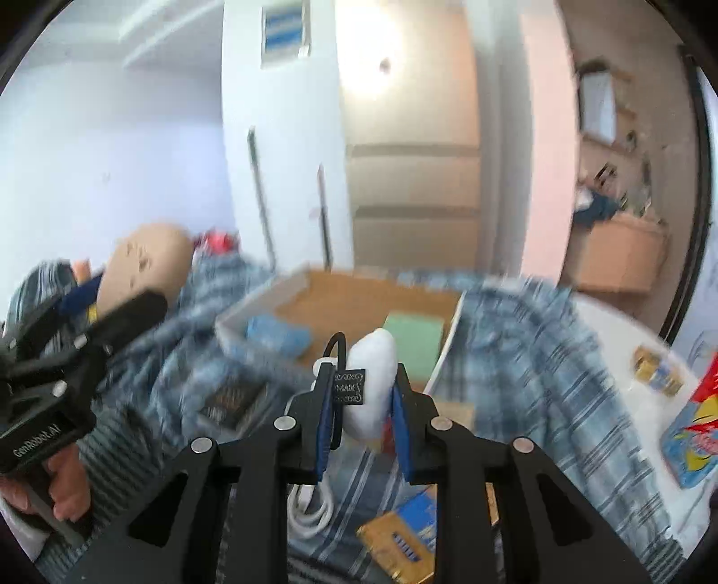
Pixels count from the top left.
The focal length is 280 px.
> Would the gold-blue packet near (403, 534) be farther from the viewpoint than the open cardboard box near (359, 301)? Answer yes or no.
No.
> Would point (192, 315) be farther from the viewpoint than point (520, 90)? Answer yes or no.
No.
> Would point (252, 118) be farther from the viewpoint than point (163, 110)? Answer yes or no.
No.
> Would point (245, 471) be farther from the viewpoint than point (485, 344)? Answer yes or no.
No.
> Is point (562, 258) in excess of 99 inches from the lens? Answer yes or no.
No.
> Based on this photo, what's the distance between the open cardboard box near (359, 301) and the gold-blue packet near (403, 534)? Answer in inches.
12 inches.
